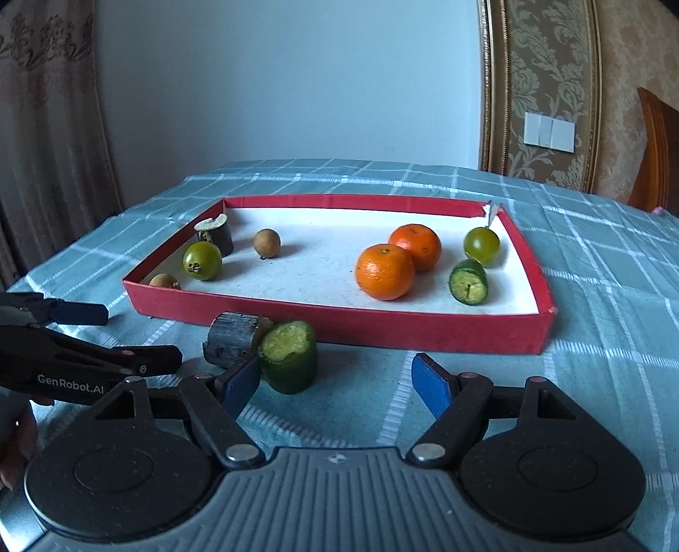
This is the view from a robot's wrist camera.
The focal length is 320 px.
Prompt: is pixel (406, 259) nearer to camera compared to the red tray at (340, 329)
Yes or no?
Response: No

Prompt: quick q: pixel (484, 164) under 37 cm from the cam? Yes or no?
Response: No

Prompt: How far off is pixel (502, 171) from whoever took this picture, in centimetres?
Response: Roughly 73.6 cm

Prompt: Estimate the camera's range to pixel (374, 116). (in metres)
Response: Roughly 0.785 m

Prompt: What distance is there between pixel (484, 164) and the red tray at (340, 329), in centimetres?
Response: Roughly 75.1 cm

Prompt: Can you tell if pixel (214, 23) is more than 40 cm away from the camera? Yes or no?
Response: Yes

